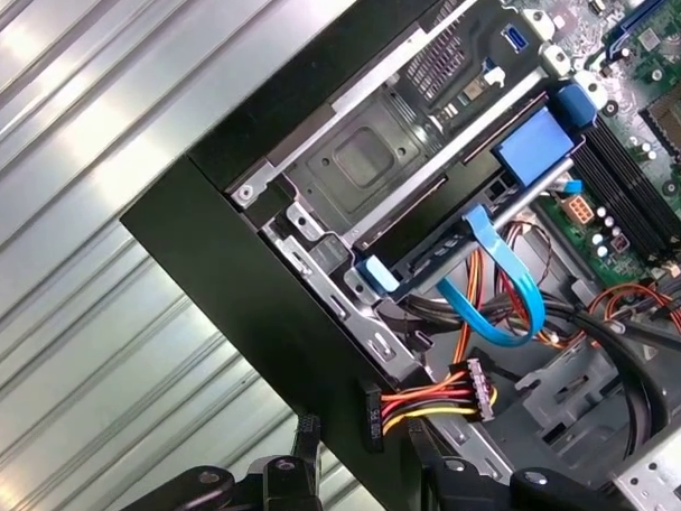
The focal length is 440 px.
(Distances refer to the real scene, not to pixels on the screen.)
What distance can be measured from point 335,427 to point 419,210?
0.308 ft

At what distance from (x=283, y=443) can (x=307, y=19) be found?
0.33 metres

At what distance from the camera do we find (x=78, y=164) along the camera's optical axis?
330 millimetres

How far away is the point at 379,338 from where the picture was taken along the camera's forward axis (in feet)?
0.57

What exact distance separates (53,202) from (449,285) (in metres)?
0.30

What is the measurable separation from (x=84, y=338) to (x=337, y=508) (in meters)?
0.24

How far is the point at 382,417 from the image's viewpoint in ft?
0.52

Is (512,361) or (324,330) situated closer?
(324,330)

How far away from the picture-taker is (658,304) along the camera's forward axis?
0.32m

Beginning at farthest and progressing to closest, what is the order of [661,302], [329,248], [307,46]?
1. [661,302]
2. [329,248]
3. [307,46]

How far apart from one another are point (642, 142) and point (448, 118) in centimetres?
15.0

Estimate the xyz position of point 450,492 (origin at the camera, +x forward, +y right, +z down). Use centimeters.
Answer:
(9.8, 2.5, 5.3)

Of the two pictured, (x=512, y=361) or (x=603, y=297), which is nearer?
(x=603, y=297)

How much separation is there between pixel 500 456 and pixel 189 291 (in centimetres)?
14.3

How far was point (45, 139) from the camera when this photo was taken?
0.33 meters

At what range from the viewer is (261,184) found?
0.553 feet

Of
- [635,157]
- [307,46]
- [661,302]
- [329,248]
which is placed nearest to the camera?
[307,46]

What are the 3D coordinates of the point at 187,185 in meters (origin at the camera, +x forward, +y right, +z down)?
(0.161, -0.056, -0.026)

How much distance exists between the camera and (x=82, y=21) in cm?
32.1

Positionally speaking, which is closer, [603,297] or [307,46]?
[307,46]

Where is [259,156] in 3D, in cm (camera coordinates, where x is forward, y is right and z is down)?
(16.2, -3.0, -3.6)

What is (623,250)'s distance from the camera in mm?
323

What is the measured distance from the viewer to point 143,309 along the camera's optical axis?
13.37 inches
